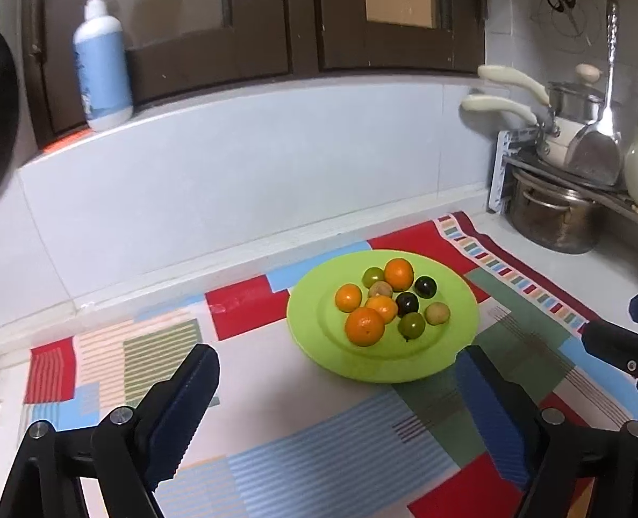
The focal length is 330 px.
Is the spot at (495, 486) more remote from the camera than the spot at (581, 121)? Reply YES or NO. NO
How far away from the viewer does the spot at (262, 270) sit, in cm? 43.4
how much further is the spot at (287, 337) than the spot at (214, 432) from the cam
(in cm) 9.9
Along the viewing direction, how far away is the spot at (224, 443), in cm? 25.4
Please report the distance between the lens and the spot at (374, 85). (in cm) 38.7
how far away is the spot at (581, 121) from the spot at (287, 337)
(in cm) 53.0
